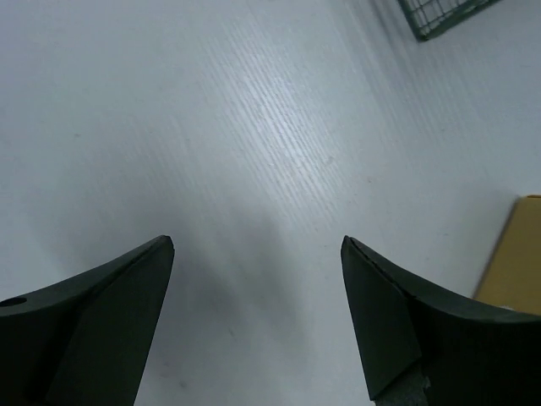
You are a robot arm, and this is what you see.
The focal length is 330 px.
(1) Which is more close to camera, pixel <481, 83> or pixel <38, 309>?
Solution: pixel <38, 309>
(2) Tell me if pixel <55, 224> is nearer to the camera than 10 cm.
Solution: no
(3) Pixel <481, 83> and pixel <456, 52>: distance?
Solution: about 3.0 cm
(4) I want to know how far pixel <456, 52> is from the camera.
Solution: about 24.0 cm
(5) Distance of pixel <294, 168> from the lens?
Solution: about 23.4 cm
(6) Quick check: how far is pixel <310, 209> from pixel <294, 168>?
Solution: about 3.1 cm
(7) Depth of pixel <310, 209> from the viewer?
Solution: about 23.8 cm
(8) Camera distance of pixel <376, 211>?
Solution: about 24.4 cm
